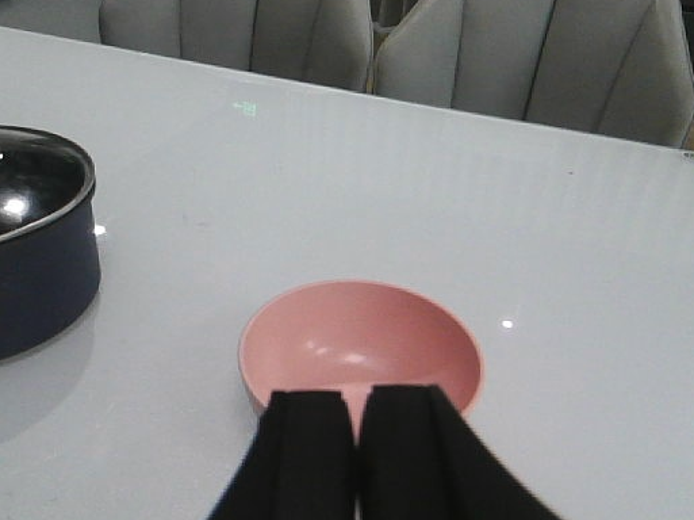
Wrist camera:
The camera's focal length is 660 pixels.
Prompt: How far apart are pixel 30,374 and pixel 640,14 in real space, point to point?
Response: approximately 96.2 centimetres

Prompt: How far apart are pixel 337,438 and pixel 421,290 in real space, point to point?
Response: approximately 42.9 centimetres

Prompt: How far apart are pixel 119,229 and pixel 269,71 in real space, point to point?
Response: approximately 71.3 centimetres

Prompt: Who's closer to the camera, pixel 640,14 or pixel 119,229?
Response: pixel 119,229

